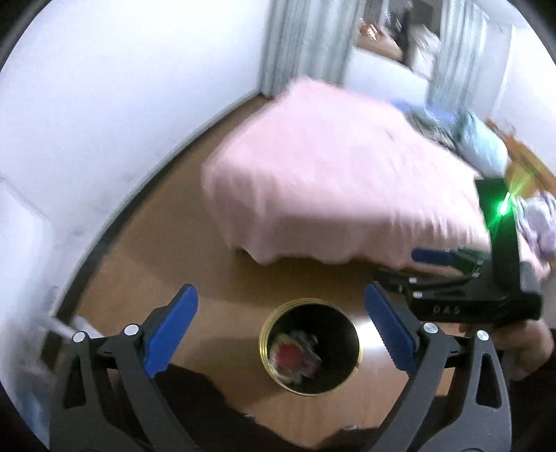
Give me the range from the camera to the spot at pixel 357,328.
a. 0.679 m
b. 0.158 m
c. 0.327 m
a. 0.679 m

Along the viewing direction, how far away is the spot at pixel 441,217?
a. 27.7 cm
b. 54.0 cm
b. 54.0 cm

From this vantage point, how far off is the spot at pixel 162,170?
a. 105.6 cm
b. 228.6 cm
a. 105.6 cm

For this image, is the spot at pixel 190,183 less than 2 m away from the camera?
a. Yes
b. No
a. Yes

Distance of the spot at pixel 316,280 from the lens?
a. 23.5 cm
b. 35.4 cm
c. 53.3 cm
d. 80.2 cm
d. 80.2 cm

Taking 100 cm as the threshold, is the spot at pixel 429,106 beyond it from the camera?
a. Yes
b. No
a. Yes

